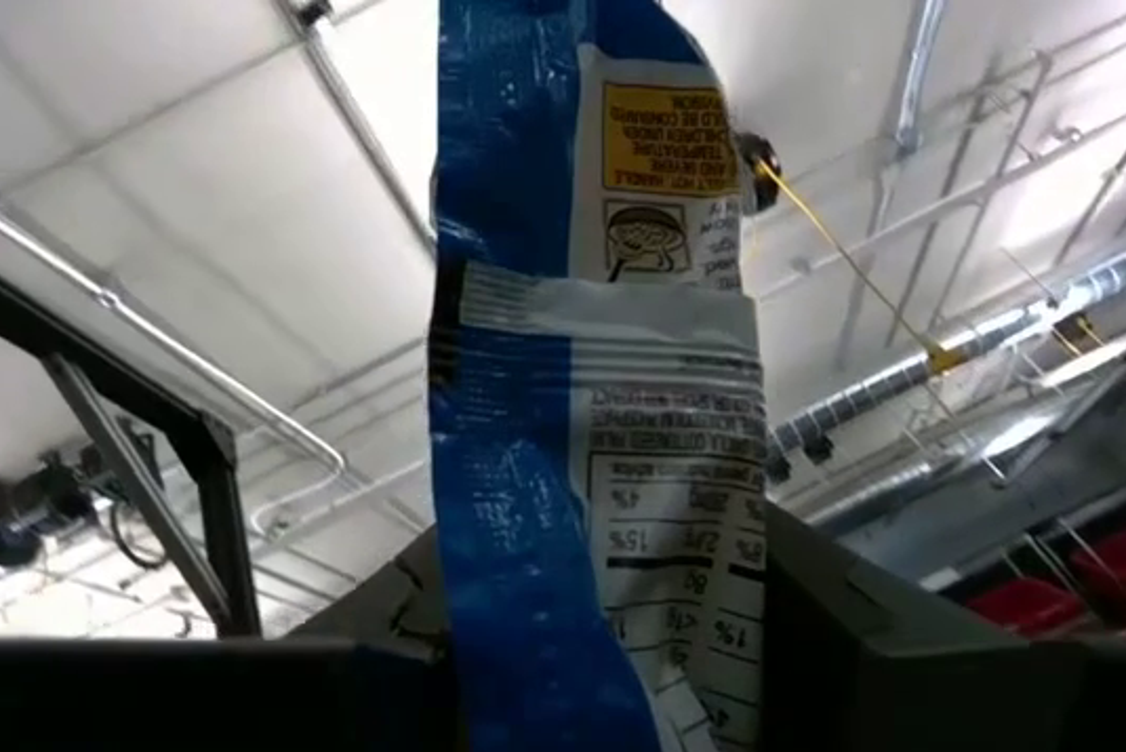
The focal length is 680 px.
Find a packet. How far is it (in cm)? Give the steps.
Position in the image: (600, 424)
Edge pixels: (430, 379), (760, 379)
Span in pixels = 760 - 430 = 330 px
True span ≈ 3.6 cm
Depth = focal length × true span / span in pixels = 680 × 3.6 / 330 = 7.4 cm
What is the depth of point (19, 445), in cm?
234.7
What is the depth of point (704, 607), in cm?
7.0
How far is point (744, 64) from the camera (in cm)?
229.3
